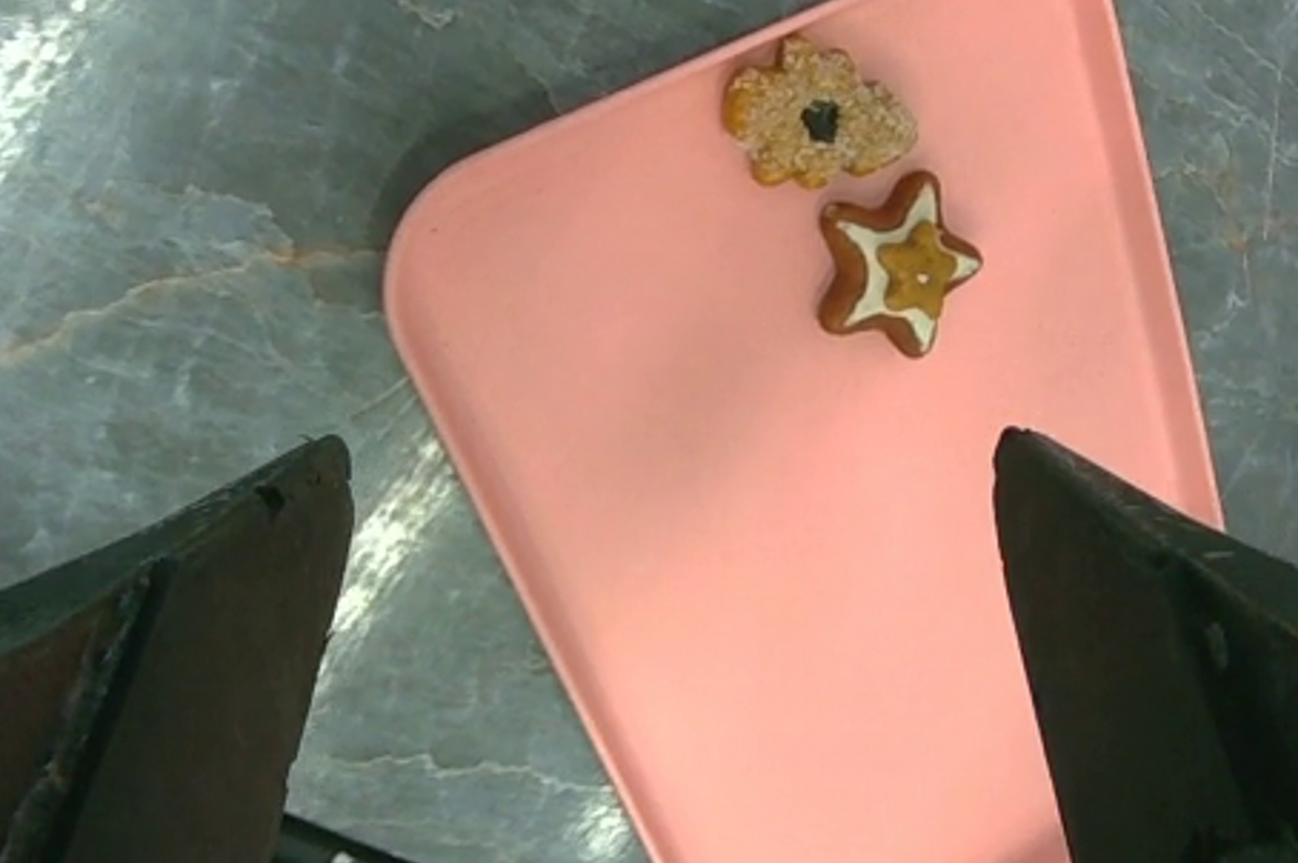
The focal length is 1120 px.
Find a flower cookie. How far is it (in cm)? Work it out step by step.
Pixel: (810, 121)
Edges: (749, 164), (868, 80)
Size in pixels = sqrt((868 - 749)^2 + (164 - 80)^2) = 146 px
Real size ≈ 3.9 cm
Distance from the camera = focal length * real size / size in pixels = 1120 * 3.9 / 146 = 29.9 cm
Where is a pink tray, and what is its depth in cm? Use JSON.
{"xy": [733, 498], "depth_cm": 31.7}
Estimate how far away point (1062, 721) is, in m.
0.12
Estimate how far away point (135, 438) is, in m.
0.26
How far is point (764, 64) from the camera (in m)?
0.29
